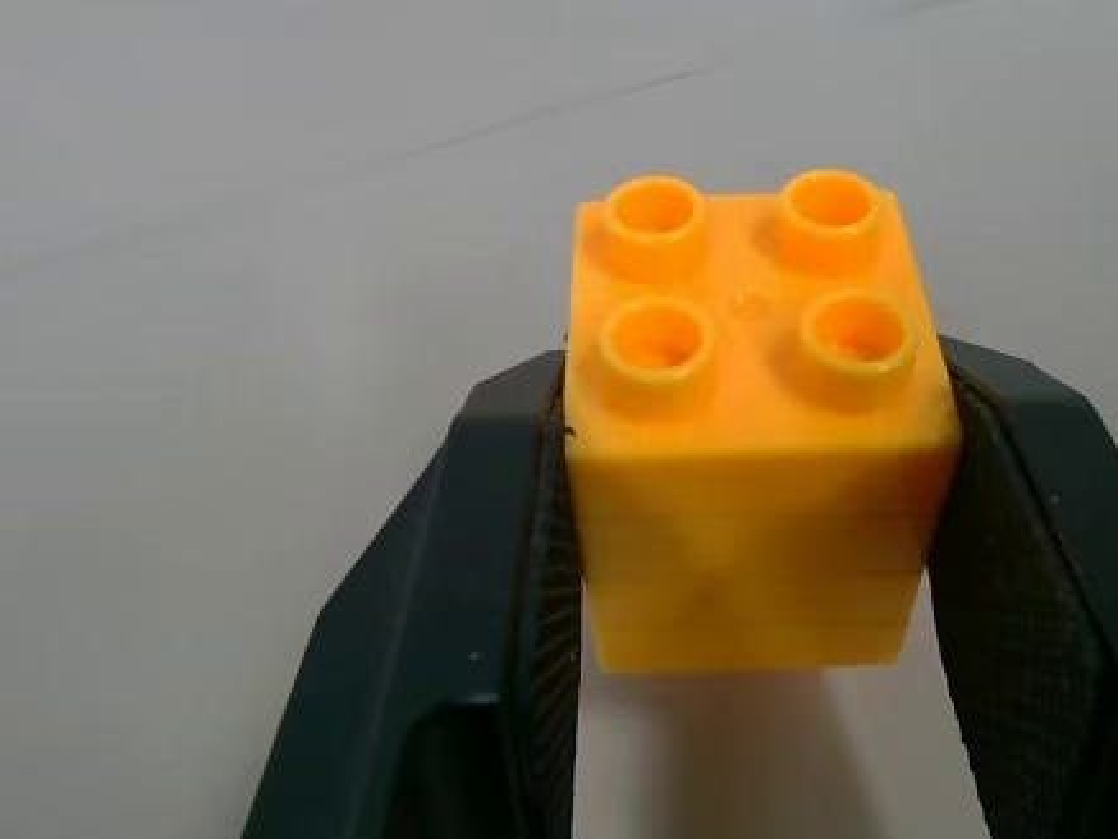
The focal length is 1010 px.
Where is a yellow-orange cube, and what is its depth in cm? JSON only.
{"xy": [755, 420], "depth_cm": 7.8}
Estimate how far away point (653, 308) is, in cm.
8.2
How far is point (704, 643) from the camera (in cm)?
10.2
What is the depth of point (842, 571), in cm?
9.0
